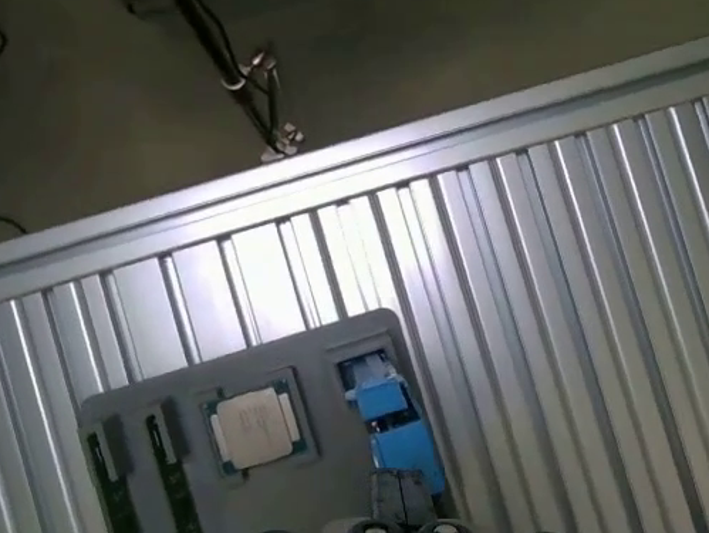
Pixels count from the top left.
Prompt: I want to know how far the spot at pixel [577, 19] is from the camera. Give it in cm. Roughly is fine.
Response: roughly 122 cm

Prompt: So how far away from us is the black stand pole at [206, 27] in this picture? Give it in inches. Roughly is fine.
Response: roughly 16 in

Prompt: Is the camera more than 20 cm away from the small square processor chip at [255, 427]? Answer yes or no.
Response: yes

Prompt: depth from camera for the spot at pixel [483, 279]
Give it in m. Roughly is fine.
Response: roughly 0.36 m

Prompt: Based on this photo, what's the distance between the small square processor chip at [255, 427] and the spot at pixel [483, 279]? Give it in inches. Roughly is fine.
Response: roughly 7 in

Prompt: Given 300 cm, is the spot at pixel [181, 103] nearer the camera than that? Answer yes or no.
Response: yes

